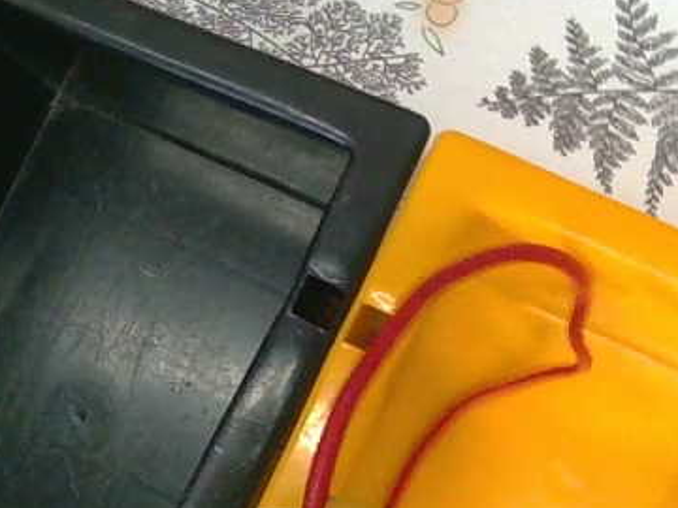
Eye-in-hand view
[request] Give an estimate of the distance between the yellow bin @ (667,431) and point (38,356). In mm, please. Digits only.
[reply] 164
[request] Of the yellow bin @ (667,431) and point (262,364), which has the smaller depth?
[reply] point (262,364)
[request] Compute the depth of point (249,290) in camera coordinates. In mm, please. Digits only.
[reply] 195
